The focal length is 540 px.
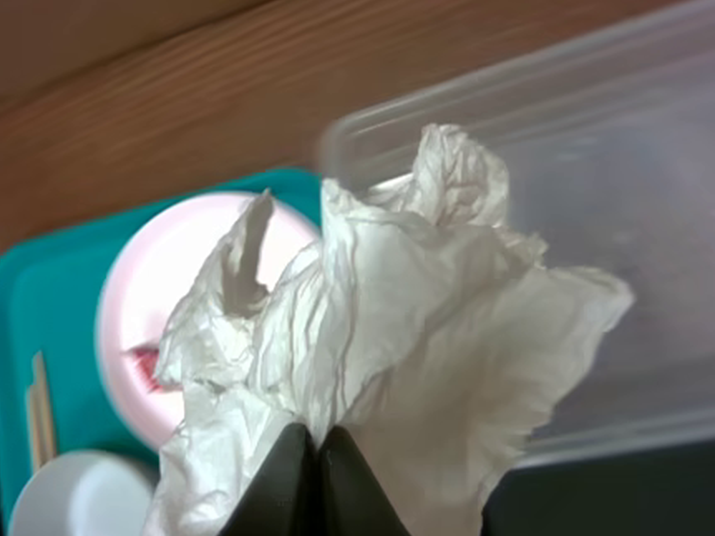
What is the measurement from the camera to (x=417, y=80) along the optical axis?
0.377 m

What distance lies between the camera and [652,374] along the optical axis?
0.333m

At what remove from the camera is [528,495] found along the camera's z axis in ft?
1.112

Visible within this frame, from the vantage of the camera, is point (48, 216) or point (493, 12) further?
point (48, 216)

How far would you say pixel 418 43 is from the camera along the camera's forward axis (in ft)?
1.245

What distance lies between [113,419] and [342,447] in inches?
14.26

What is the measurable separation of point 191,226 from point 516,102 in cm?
23.6

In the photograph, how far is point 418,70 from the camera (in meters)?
0.378

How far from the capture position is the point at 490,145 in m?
0.360

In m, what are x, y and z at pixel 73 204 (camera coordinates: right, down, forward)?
(-0.229, -0.051, 0.414)

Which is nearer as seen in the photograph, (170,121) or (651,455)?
(651,455)

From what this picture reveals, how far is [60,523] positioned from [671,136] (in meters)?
0.483

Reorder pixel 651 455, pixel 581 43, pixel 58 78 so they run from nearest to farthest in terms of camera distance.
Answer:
pixel 651 455
pixel 581 43
pixel 58 78

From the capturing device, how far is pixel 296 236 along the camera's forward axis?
352 mm

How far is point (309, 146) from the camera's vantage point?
385mm

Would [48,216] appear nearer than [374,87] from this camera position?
No

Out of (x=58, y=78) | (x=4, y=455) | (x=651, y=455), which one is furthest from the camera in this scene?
(x=58, y=78)

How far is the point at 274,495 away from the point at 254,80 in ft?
1.237

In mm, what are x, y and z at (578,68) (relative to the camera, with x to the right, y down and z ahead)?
(142, -129, 356)

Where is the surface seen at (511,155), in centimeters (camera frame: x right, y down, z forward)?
(10.0, -7.4, 35.8)

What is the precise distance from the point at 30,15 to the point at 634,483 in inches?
19.24

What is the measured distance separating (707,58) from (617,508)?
27.6cm

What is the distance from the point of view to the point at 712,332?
330 mm
